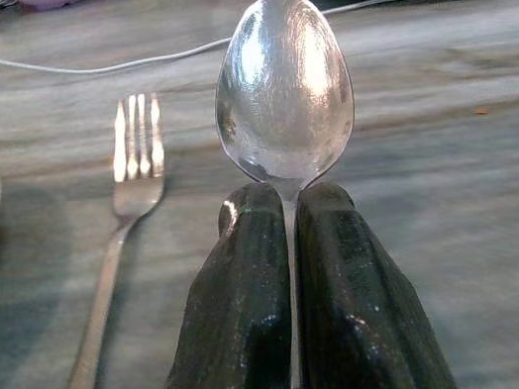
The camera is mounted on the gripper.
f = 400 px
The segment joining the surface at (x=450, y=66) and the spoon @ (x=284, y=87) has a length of 16.9 cm.
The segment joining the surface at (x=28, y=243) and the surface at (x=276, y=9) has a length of 12.9 cm.
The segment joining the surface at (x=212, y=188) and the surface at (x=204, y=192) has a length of 0.4 cm.
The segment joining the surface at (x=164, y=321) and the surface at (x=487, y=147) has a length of 15.1 cm.
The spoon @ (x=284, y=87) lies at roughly 11.9 cm from the camera.
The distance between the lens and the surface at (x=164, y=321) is 12.4 cm.
